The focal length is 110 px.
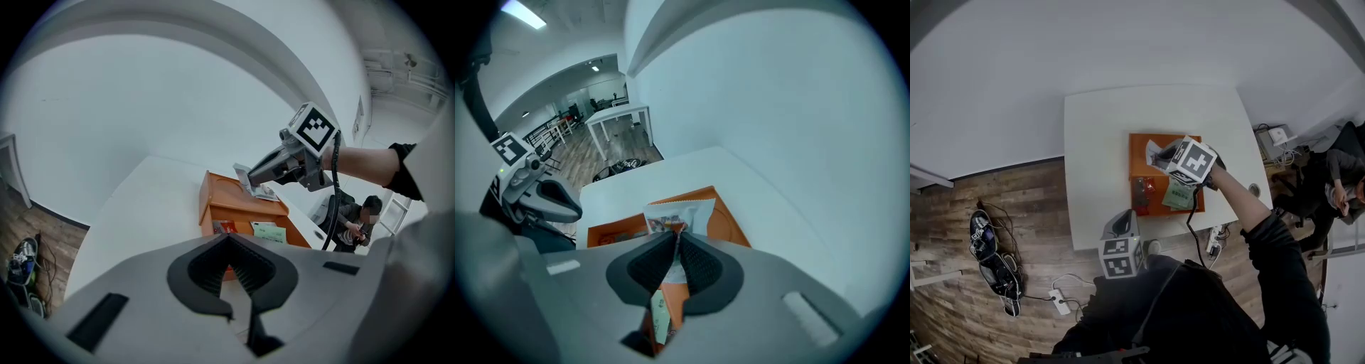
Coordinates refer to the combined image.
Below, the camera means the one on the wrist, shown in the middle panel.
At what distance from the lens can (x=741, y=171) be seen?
352 mm

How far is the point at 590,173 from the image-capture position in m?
1.563

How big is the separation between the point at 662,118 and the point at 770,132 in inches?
42.06

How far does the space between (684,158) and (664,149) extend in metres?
1.040

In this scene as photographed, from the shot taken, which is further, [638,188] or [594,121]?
[594,121]

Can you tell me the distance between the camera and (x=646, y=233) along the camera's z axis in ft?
0.669

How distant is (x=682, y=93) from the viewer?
60.3 centimetres

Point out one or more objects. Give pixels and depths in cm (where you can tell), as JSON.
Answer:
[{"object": "white packet", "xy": [678, 213], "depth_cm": 10.8}, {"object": "ceiling strip light", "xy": [524, 15]}]

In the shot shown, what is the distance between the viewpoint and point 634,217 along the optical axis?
0.598ft

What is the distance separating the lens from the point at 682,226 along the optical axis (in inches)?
4.19

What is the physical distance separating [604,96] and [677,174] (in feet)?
21.518

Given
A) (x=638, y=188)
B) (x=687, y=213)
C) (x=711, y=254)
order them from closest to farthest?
(x=711, y=254)
(x=687, y=213)
(x=638, y=188)

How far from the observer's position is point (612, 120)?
3.487 m

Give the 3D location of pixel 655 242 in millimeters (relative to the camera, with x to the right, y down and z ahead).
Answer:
(-21, 53, 83)

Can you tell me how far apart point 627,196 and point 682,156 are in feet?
0.801

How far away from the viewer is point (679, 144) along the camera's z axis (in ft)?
2.950

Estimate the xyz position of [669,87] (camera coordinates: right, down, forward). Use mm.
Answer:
(-82, -742, 707)

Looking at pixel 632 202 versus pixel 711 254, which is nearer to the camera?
pixel 711 254
